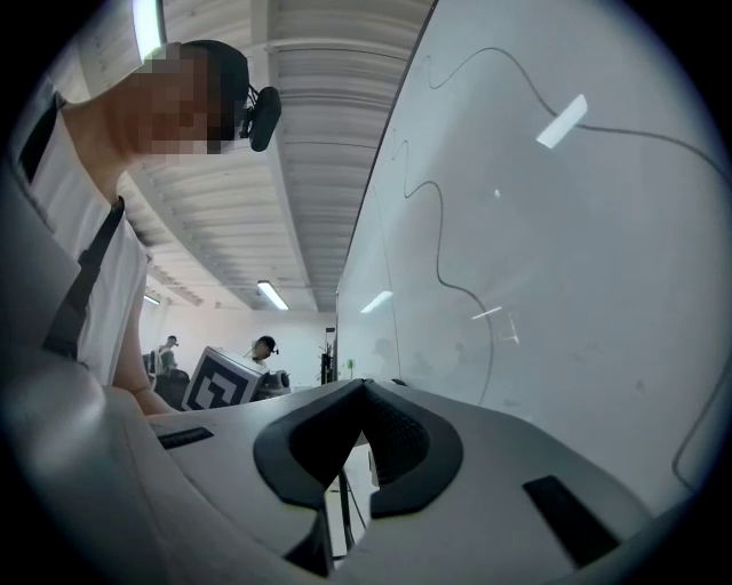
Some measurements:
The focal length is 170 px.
distance from camera to the spot at pixel (366, 219) - 494 mm.
distance from camera to the spot at pixel (475, 266) - 122 mm.
distance from camera to the spot at pixel (514, 312) - 90 mm.
distance from camera to the spot at pixel (232, 343) - 4299 mm.
distance from camera to the spot at pixel (431, 149) - 168 mm.
